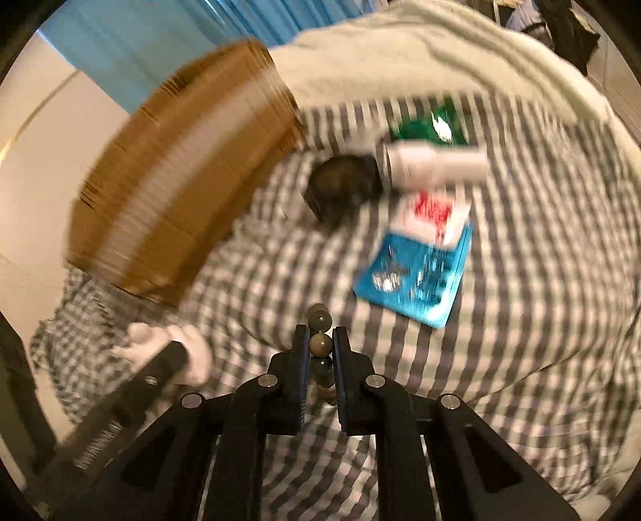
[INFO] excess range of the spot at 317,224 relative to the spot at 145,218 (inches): 2.8
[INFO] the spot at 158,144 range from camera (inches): 5.7
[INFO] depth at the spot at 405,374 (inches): 5.8
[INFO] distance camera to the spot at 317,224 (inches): 9.3
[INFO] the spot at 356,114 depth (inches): 9.8
